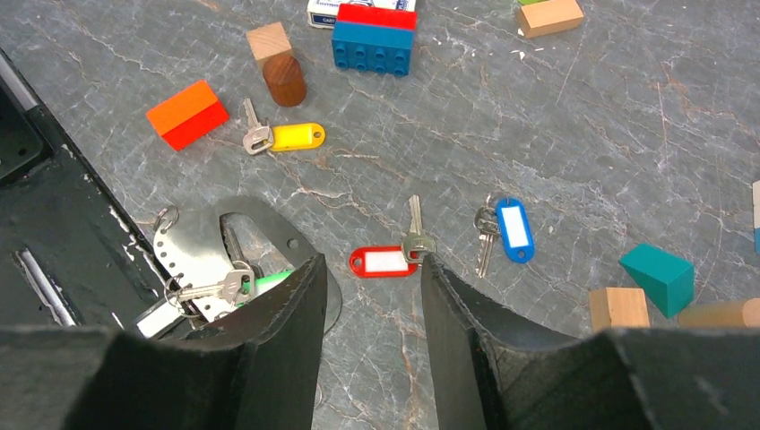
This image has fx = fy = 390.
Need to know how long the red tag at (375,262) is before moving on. 1.6 in
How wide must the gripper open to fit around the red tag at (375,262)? 0.9 in
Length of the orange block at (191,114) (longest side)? 2.0 in
